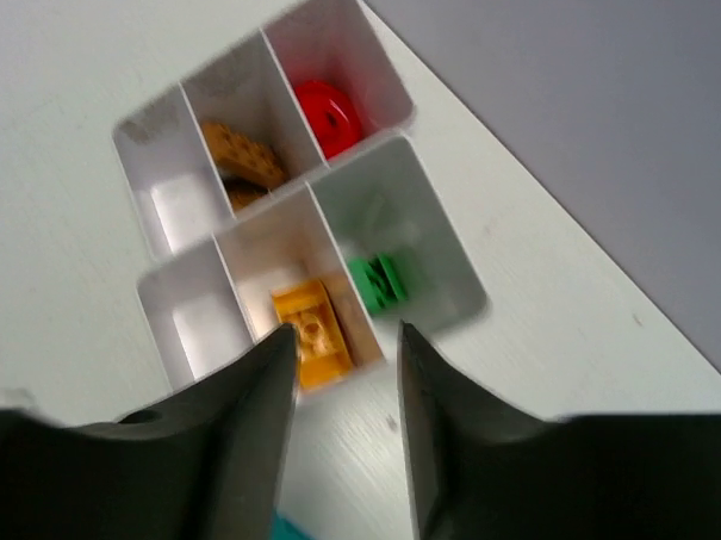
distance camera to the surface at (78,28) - 37.5 cm
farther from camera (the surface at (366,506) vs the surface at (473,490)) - the surface at (366,506)
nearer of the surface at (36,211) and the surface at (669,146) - the surface at (669,146)
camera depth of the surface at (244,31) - 39.4 cm
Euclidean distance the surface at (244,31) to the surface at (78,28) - 12.9 cm
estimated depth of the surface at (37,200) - 32.5 cm
